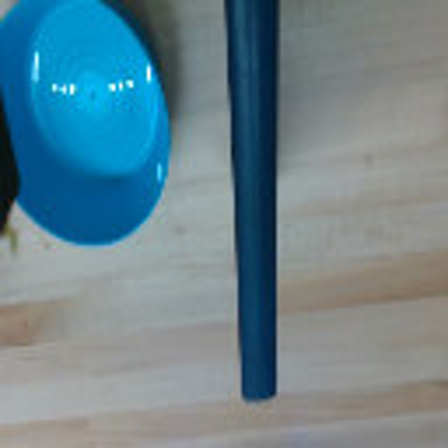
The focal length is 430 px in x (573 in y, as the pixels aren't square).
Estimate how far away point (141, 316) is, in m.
0.384
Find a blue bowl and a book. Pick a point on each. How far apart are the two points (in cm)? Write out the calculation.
Blue bowl: at (85, 120), depth ≈ 31.4 cm
Book: at (253, 194), depth ≈ 17.5 cm
Offset across the image ≈ 12.2 cm
Depth offset = 31.4 − 17.5 = 13.9 cm
Straight-line distance = √(offset across the image² + depth offset²) = √(12.2² + 13.9²) = 18.5 cm
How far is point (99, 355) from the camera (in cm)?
40.5
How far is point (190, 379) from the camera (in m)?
0.413
